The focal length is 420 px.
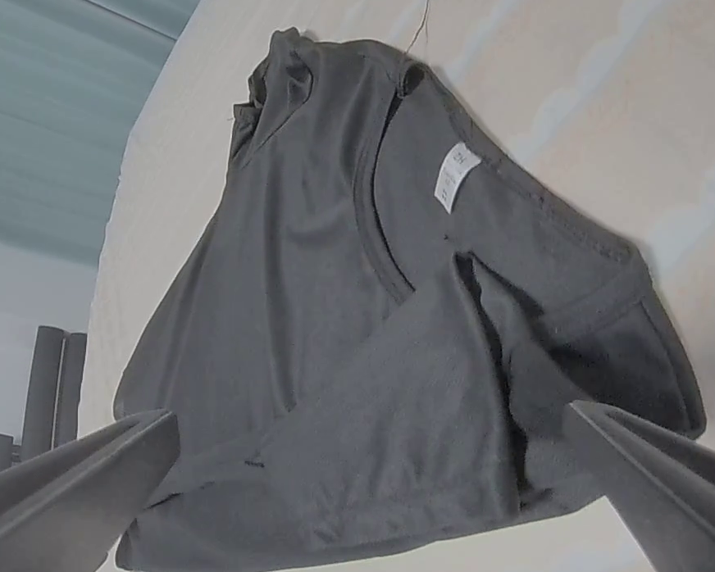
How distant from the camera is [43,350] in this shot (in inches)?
81.66

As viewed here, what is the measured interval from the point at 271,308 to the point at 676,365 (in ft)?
0.809

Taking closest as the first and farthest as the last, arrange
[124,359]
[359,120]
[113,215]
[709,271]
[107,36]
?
1. [709,271]
2. [359,120]
3. [124,359]
4. [113,215]
5. [107,36]

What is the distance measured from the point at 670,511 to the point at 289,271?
0.869 feet

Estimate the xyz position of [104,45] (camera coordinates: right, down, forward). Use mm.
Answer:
(-1048, -936, 1389)

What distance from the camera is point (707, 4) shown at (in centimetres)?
11.1

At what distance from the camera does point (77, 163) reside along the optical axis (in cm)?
185.4

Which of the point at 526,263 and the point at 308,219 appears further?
the point at 308,219

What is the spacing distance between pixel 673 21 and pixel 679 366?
13.1 centimetres

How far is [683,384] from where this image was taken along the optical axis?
0.115m

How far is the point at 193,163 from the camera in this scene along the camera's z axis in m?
0.574

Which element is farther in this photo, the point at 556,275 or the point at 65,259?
the point at 65,259

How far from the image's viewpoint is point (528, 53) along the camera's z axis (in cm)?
17.8

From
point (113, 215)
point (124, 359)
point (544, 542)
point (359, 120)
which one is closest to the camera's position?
point (544, 542)

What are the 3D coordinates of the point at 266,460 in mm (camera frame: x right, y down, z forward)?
(-59, 115, 271)

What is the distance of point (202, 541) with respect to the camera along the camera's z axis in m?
0.326

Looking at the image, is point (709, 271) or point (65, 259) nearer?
point (709, 271)

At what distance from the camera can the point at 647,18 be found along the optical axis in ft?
0.430

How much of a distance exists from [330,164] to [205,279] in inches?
8.09

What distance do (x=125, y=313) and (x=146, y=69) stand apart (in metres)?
1.338

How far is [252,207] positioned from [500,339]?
0.839ft

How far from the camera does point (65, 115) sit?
160.4cm

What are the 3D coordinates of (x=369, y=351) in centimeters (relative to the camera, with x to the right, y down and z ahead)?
(0.6, 3.3, 21.3)
